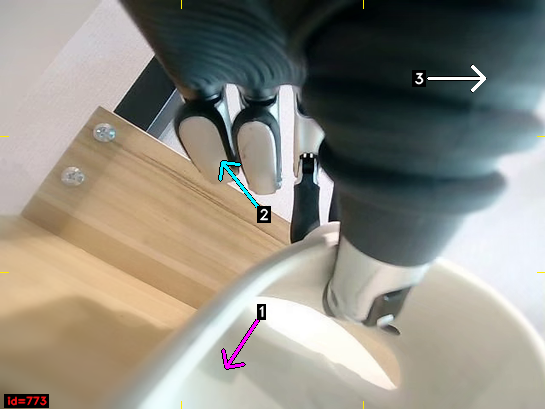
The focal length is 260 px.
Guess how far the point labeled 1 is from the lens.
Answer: Approx. 10.0 cm
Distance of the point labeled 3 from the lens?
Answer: Approx. 4.2 cm
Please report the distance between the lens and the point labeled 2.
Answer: Approx. 10.3 cm
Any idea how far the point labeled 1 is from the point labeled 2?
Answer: Approx. 8.1 cm
